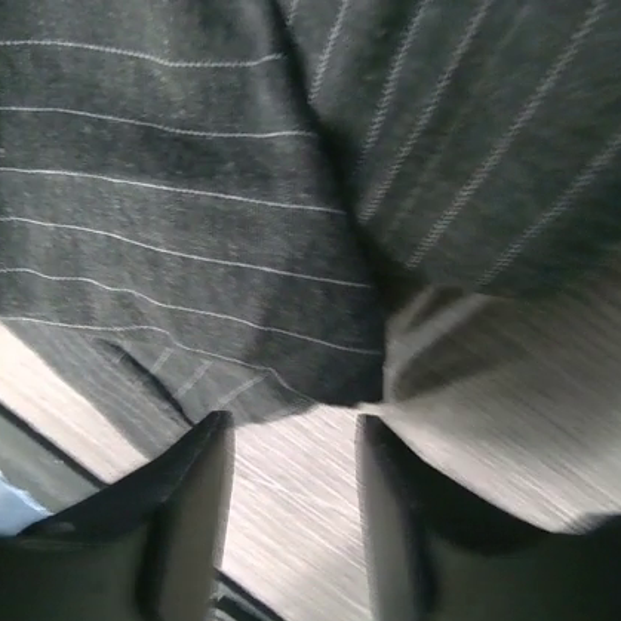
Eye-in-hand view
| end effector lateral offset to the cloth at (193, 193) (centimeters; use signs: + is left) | +2 |
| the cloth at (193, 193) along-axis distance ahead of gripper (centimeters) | 1 |
